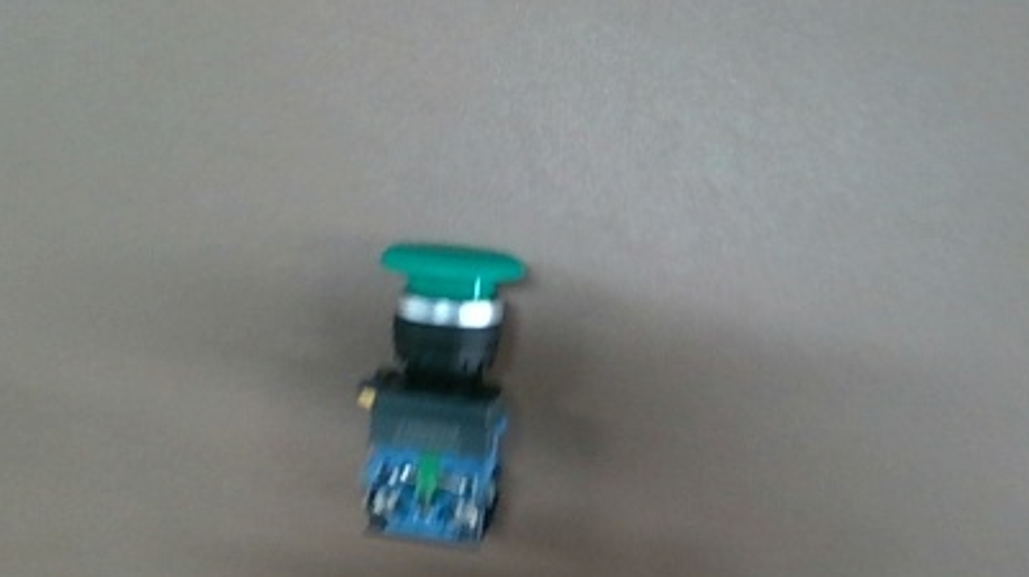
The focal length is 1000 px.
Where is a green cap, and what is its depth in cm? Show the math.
Location: (442, 270)
Edges: (393, 271), (524, 271)
Apparent size = 524 - 393 = 131 px
Real size ≈ 3.7 cm
Depth = focal length × real size / apparent size = 1000 × 3.7 / 131 = 28.2 cm
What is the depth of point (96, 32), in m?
0.282
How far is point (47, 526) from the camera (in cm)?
30.1
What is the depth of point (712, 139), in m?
0.273
